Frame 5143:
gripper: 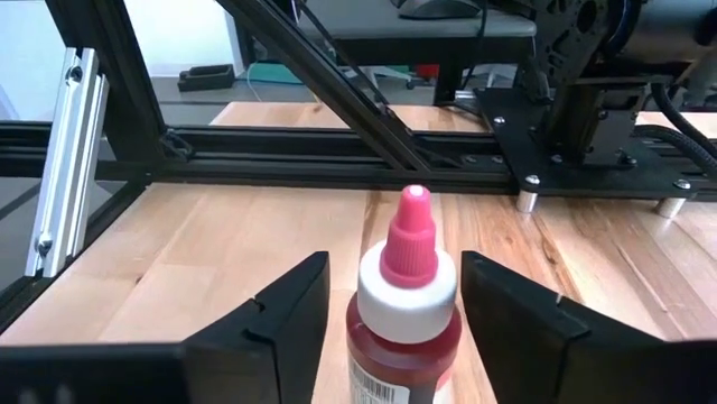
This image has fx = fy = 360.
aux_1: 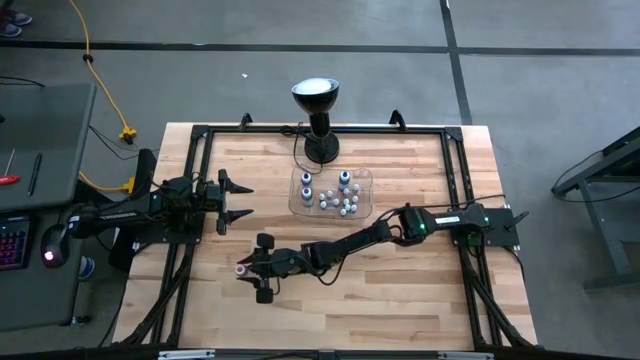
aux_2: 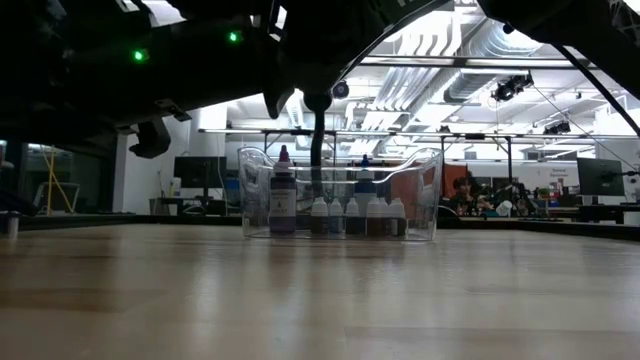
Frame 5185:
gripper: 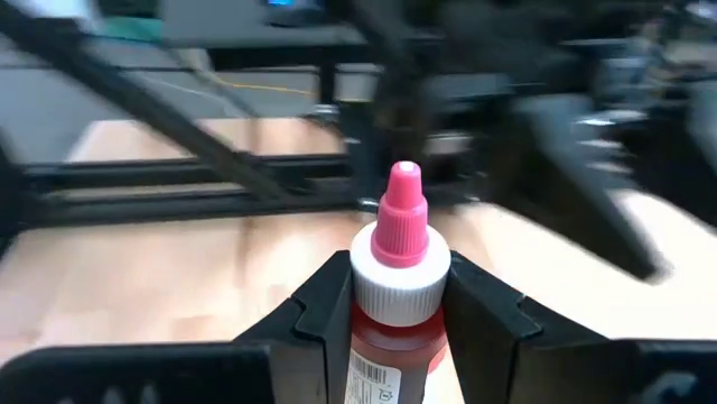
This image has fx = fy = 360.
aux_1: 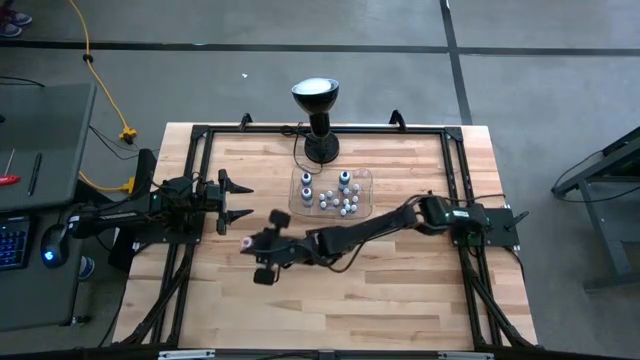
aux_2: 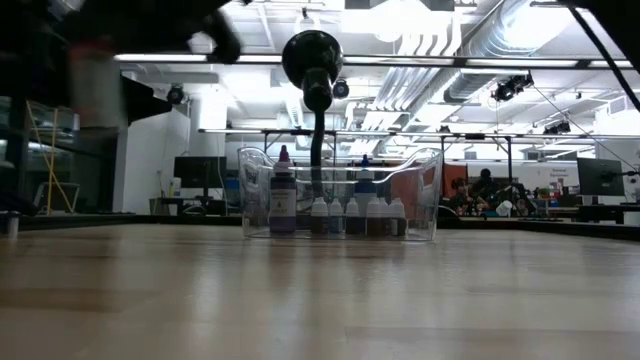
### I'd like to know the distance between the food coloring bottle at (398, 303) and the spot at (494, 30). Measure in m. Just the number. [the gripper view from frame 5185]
0.166

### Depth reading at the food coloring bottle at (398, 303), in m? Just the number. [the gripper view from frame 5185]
0.090

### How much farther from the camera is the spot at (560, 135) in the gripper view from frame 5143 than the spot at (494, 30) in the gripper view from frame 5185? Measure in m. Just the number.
0.093

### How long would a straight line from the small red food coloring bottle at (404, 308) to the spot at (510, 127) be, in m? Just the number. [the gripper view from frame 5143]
0.286

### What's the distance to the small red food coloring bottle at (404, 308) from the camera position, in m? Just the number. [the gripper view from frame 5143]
0.090

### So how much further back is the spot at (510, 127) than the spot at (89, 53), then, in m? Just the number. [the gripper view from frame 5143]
0.088

